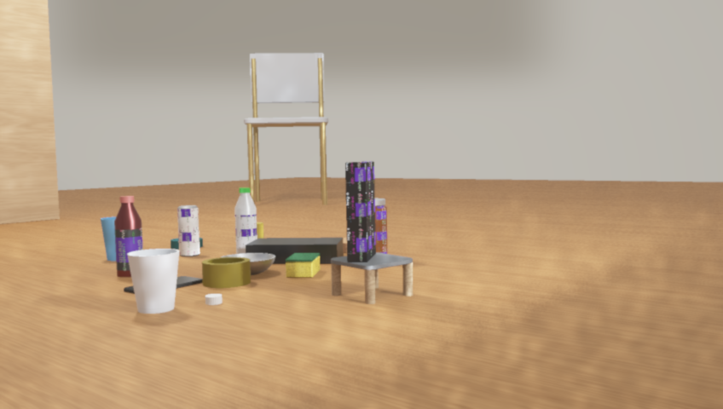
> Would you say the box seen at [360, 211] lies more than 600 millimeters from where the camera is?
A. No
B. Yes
B
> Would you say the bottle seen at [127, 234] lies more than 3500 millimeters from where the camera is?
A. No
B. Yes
A
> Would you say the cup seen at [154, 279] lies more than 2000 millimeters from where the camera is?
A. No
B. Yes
A
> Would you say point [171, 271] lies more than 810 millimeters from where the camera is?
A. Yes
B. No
A
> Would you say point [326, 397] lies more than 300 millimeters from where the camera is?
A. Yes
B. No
A
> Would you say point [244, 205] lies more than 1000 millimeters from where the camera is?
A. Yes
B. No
A
